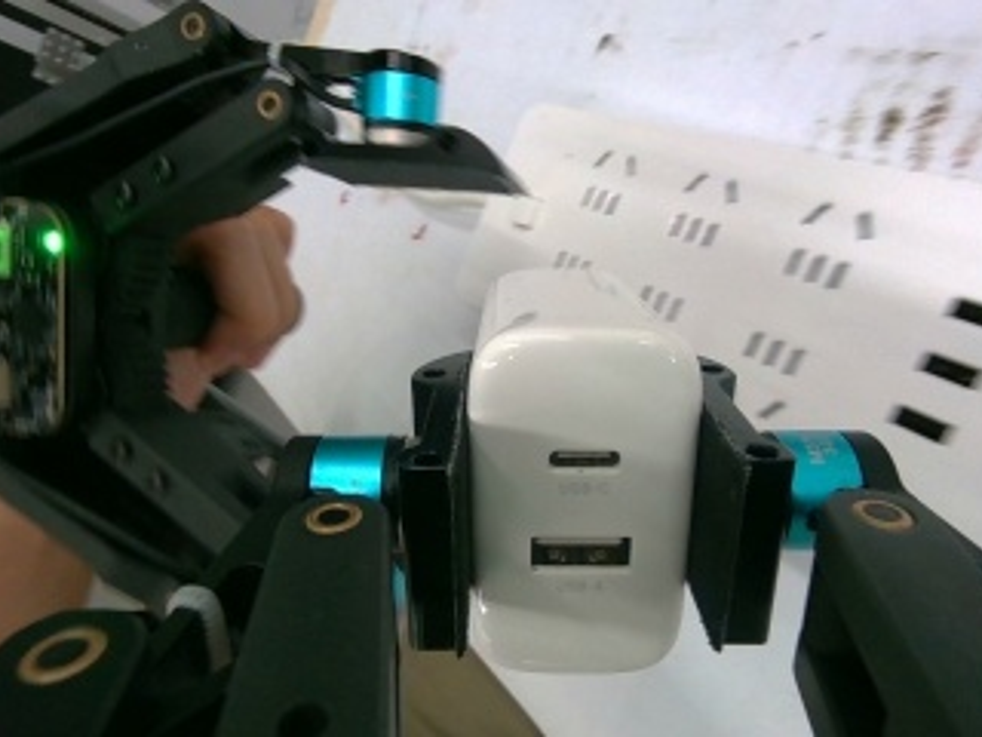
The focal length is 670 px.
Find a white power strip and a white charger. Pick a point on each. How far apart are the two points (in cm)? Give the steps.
White power strip: pixel (916, 302), depth ~ 15.9 cm
White charger: pixel (584, 376), depth ~ 8.6 cm
Difference in the image plane ~ 9.1 cm
Depth difference = 15.9 - 8.6 = 7.3 cm
Distance = sqrt(difference in the image plane**2 + depth difference**2) = sqrt(9.1**2 + 7.3**2) = 11.7 cm
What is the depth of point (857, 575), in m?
0.06
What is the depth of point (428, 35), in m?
0.39
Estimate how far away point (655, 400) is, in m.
0.09
